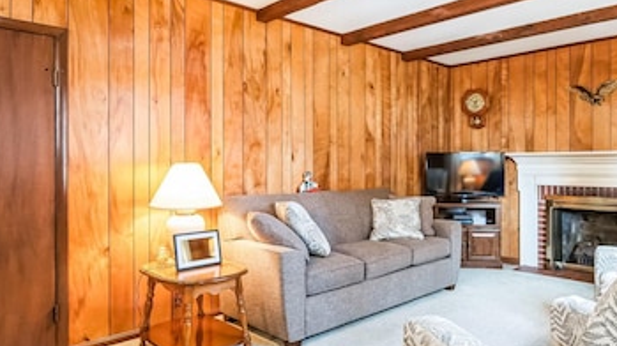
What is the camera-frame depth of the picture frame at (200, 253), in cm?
284.0
